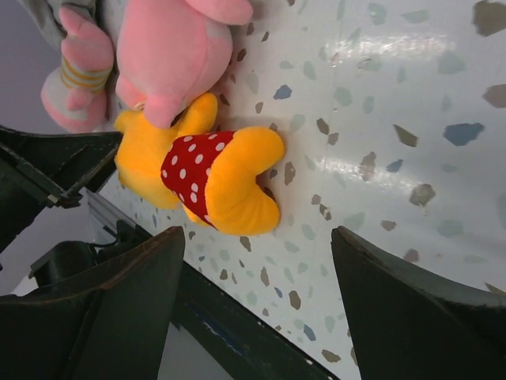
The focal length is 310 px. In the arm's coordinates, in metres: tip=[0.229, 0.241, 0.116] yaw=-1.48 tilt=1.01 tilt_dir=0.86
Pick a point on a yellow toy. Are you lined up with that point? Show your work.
Yellow toy: at (190, 165)
Spot straight below the gripper: (368, 198)
Error right in the picture ≈ -0.117 m
Error up in the picture ≈ 0.017 m
Picture right, in the arm's axes = (cos(yaw), sin(yaw)) = (cos(-1.48), sin(-1.48)) = (0.091, -0.996)
Picture up, in the arm's axes = (-sin(yaw), cos(yaw)) = (0.996, 0.091)
Move = error right · picture right + error up · picture up = -0.117 · (0.091, -0.996) + 0.017 · (0.996, 0.091) = (0.006, 0.118) m
New position = tip + move = (0.229, 0.241) + (0.006, 0.118) = (0.235, 0.359) m
Length of the move = √(0.006² + 0.118²) = 0.118 m
Lined up (within 0.02 m)? 0.118 ≥ 0.02, so no
